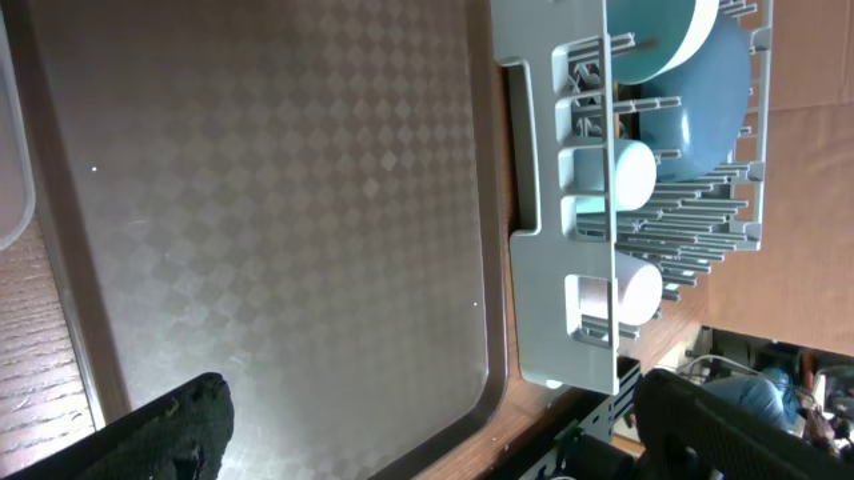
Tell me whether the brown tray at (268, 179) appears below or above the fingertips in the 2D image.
Above.
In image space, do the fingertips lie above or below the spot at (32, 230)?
Below.
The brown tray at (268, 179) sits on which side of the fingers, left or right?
Left.
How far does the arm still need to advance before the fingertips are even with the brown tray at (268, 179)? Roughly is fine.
About 18 cm.
